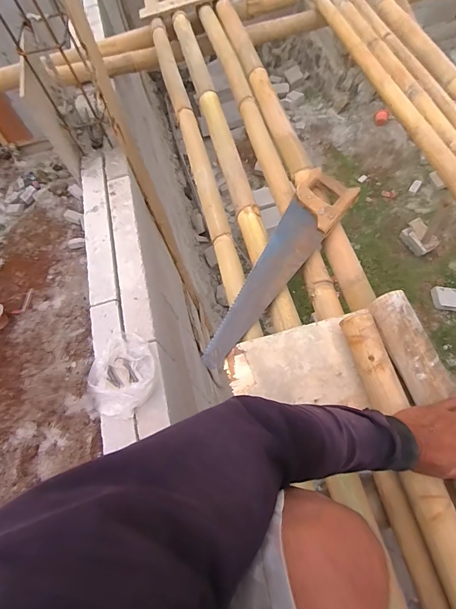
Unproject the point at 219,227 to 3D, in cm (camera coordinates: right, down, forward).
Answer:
(-2.0, -18.0, 82.2)

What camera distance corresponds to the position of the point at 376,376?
562mm

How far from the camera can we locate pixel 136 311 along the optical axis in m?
0.905

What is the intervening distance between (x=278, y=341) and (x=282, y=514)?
0.417 m

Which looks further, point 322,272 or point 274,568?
point 322,272

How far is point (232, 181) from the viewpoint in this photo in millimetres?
909

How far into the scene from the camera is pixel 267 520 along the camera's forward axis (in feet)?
0.794

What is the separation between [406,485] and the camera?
1.697ft

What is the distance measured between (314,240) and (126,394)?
0.529 m

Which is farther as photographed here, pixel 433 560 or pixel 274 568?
pixel 433 560

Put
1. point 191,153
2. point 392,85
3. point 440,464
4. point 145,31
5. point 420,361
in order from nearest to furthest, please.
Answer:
point 440,464 < point 420,361 < point 191,153 < point 392,85 < point 145,31

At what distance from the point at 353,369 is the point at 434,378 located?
0.408 feet

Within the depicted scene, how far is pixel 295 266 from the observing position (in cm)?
72.6

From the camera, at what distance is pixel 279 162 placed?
0.915 meters

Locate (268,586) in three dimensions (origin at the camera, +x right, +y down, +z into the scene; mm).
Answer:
(26, 184, 227)

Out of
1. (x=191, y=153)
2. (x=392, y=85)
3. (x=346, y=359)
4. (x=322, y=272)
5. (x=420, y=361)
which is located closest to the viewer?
(x=420, y=361)

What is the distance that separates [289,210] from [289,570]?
0.699 metres

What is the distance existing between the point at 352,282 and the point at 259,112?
0.605 m

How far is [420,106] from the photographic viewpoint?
108.9cm

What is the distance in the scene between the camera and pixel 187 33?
1295 mm

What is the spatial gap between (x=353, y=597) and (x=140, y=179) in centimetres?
140.3

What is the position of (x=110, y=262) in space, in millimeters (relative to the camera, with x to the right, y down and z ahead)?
(-333, -120, 990)

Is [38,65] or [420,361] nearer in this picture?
[420,361]
